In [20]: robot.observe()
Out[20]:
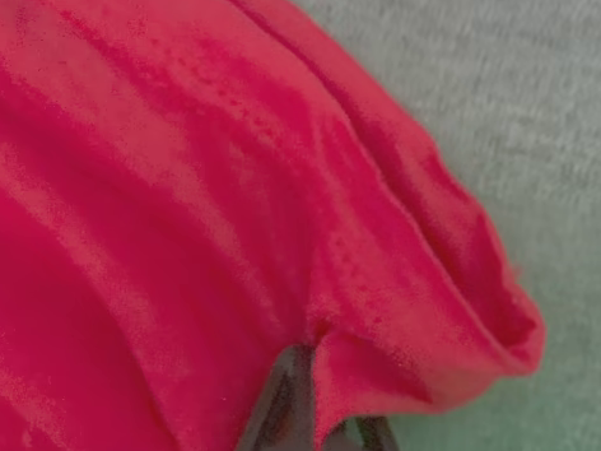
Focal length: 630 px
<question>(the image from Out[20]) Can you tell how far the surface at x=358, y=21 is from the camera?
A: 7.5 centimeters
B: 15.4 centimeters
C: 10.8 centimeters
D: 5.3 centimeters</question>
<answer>C</answer>
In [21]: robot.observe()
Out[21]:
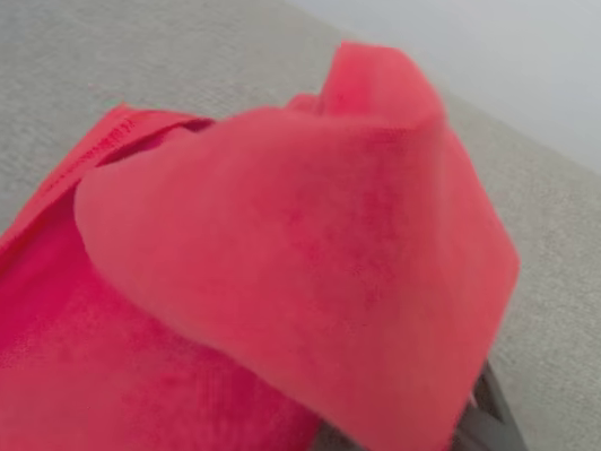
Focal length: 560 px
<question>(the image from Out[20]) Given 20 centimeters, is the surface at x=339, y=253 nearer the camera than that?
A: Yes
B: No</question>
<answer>A</answer>
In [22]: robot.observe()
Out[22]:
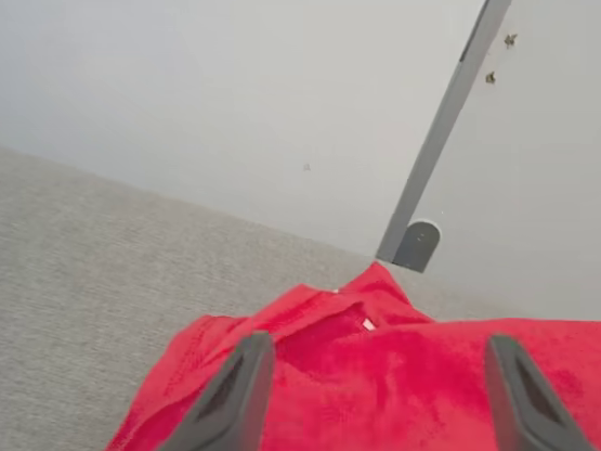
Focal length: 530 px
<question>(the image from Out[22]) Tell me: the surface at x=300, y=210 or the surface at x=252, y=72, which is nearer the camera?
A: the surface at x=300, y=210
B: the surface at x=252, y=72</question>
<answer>B</answer>
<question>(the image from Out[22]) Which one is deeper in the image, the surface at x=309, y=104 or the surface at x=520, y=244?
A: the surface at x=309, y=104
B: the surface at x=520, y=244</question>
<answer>B</answer>
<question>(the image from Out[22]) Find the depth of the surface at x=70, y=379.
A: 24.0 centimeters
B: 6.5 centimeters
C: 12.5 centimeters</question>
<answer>A</answer>
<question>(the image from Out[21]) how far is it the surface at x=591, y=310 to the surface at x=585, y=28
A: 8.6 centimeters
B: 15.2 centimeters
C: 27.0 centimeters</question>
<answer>C</answer>
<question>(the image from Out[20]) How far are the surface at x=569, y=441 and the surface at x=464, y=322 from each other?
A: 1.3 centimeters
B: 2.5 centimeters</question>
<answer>B</answer>
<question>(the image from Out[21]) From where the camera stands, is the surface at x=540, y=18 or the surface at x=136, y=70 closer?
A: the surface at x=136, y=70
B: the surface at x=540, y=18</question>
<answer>A</answer>
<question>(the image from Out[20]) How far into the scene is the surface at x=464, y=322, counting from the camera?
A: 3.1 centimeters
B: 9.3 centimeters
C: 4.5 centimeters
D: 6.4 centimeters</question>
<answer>B</answer>
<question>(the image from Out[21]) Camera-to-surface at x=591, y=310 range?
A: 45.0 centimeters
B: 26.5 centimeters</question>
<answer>B</answer>
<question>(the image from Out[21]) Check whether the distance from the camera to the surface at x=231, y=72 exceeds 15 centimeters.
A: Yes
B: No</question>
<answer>A</answer>
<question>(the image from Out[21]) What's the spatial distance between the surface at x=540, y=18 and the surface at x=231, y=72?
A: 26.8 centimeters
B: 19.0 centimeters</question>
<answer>A</answer>
